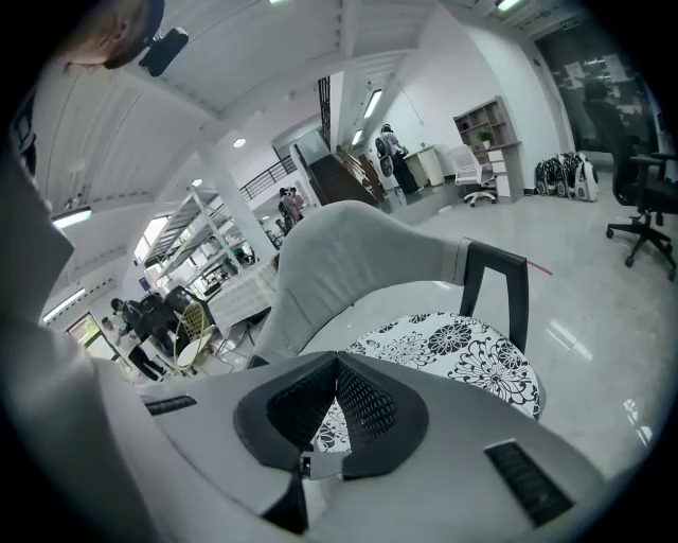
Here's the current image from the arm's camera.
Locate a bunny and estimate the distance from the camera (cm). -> I can't answer that: there isn't a bunny in the photo.
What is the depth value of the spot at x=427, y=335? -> 34cm
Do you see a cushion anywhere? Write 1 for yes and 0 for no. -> 1
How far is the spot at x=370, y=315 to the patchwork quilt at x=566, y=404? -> I can't find the patchwork quilt in this picture.
